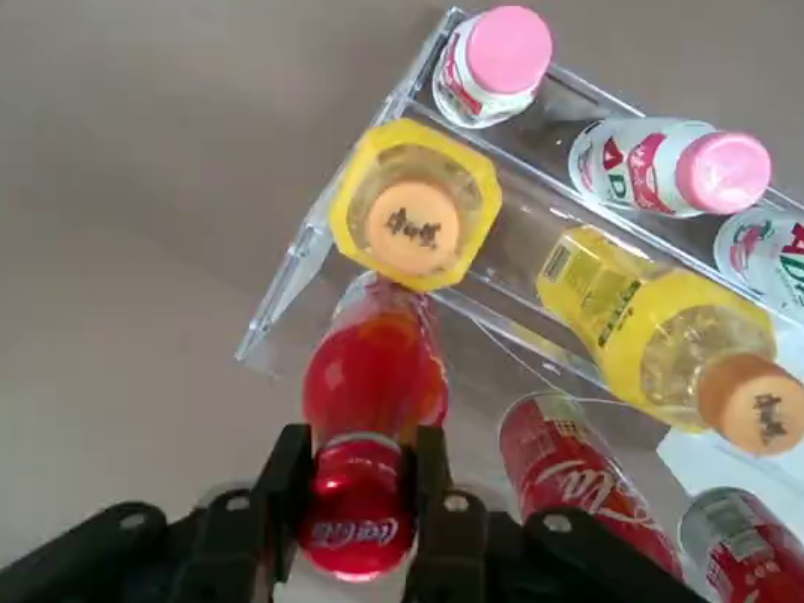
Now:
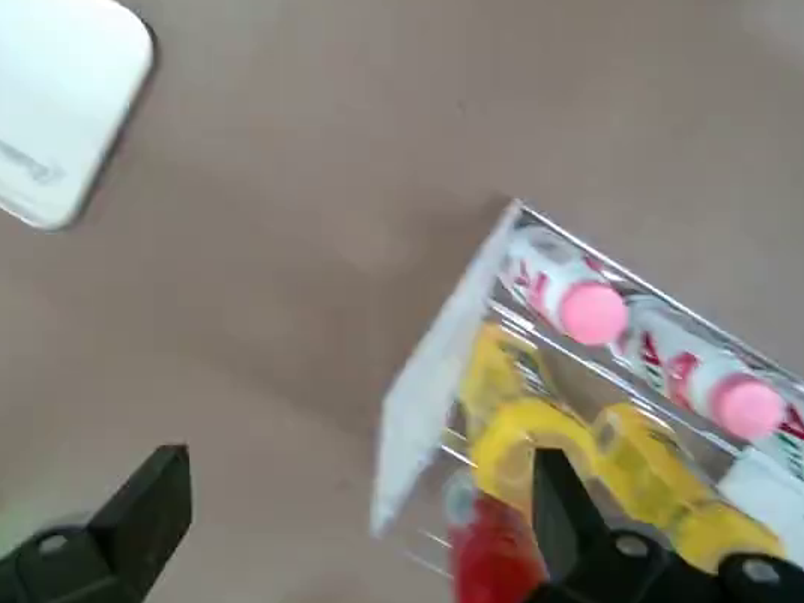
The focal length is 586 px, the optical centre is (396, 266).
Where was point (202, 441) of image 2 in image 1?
[108, 325]
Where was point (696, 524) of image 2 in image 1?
[647, 293]
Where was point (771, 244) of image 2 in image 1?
[769, 48]
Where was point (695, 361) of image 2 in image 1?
[659, 138]
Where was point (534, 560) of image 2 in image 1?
[423, 352]
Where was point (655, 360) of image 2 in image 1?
[618, 159]
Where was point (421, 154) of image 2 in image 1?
out of view
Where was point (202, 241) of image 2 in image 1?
[91, 90]
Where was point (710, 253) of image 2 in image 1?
[692, 64]
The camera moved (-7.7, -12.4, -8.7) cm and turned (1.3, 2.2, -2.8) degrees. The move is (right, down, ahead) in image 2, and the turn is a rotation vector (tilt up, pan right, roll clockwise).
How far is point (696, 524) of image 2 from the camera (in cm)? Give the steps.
Same point in image 1: (647, 293)
Lens distortion: small
Corrected for the turn = (647, 293) rotated by (-1.3, -2.2, 2.8) degrees = (619, 317)
Shift in y = 317 - 524 = -207 px
Pixels from centre = 317 - 266 = 51 px
Depth = (focal length * move down - pixels from centre * move ahead) / shift = (586 * (-12.4) - 51 * (-8.7)) / (-207) = (-7266.4 - (-443.7)) / (-207) = -6822.7 / (-207) = 33.0 cm
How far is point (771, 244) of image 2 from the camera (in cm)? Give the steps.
Same point in image 1: (769, 48)
Lens distortion: small
Corrected for the turn = (769, 48) rotated by (-1.3, -2.2, 2.8) degrees = (745, 85)
Shift in y = 85 - 244 = -159 px
Pixels from centre = 85 - 266 = -181 px
Depth = (focal length * move down - pixels from centre * move ahead) / shift = (586 * (-12.4) - (-181) * (-8.7)) / (-159) = (-7266.4 - 1574.7) / (-159) = -8841.1 / (-159) = 55.6 cm
